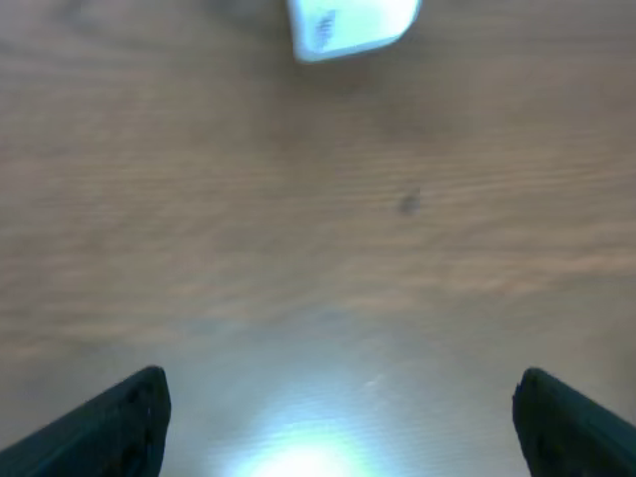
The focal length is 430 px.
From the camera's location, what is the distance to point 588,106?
34.8cm

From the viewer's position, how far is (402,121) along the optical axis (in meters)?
0.339

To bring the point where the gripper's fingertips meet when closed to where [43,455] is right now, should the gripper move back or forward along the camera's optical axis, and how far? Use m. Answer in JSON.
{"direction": "back", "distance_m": 0.035}

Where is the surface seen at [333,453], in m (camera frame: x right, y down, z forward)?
(0.012, 0.160, 0.319)

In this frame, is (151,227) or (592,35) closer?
(151,227)

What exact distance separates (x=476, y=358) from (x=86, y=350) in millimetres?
290

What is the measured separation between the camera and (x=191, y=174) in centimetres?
32.8

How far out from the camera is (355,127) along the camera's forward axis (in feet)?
1.105

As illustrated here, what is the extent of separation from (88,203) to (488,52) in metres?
0.335

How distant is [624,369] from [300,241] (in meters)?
0.282

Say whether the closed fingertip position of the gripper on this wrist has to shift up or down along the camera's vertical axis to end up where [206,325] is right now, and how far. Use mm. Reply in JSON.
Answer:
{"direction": "down", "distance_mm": 30}

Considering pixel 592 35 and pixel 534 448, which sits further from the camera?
pixel 592 35

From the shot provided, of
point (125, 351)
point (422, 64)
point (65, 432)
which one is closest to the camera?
point (65, 432)

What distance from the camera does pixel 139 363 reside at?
31.7 centimetres

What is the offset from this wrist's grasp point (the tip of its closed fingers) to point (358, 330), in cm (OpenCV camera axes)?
(2.7, 3.6, 23.1)

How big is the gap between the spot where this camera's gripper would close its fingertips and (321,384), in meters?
0.239

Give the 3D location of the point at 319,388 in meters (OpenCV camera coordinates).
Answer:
(0.002, 0.112, 0.322)

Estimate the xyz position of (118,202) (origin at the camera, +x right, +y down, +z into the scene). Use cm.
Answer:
(-14.7, -2.7, 32.4)

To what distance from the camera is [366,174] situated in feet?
1.098

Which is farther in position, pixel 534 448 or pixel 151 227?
pixel 151 227

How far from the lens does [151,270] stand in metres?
0.322

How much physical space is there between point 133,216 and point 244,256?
87 mm

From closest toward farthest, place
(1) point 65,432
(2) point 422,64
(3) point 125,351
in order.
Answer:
1. (1) point 65,432
2. (3) point 125,351
3. (2) point 422,64

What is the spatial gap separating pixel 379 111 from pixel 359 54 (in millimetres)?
49

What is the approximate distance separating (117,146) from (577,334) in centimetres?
38.6

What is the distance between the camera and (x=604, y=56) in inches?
13.86

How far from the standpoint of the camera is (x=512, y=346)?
331 millimetres
